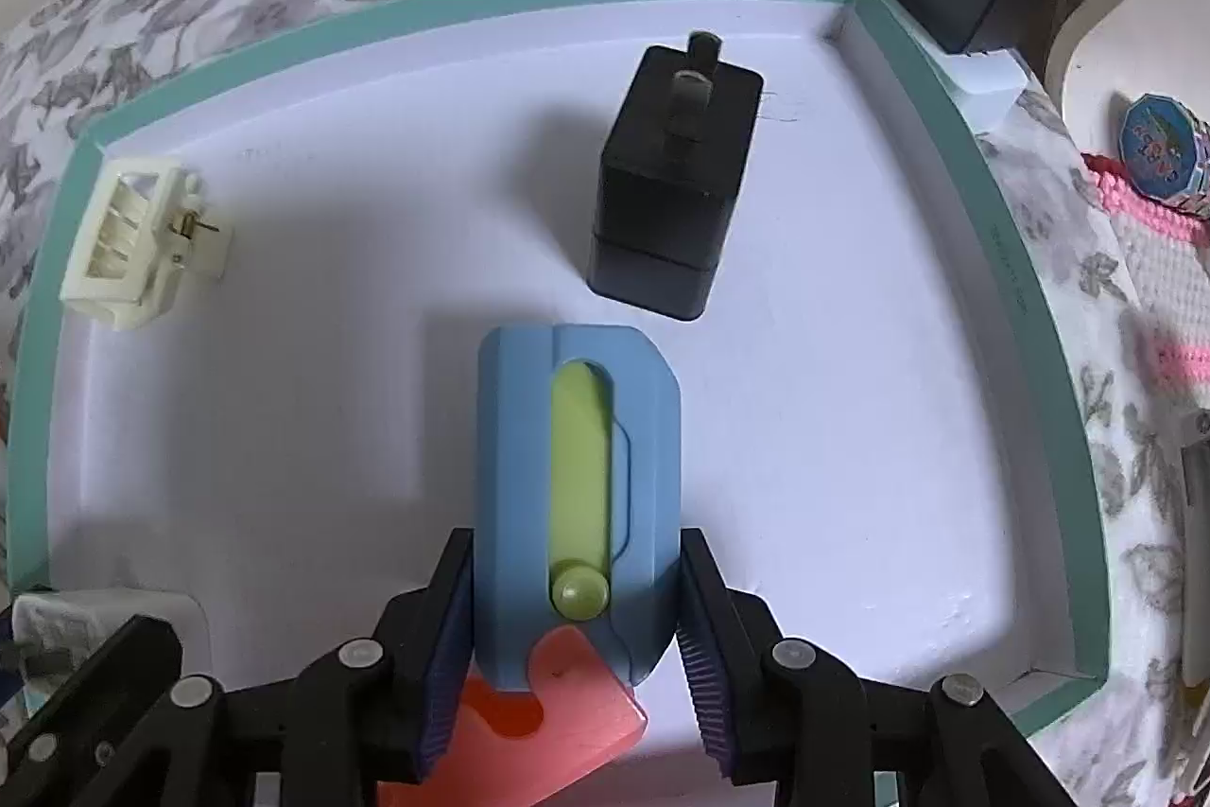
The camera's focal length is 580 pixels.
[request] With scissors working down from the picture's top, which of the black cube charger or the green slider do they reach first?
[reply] The black cube charger.
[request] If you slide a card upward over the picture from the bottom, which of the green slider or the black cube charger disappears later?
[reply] The black cube charger.
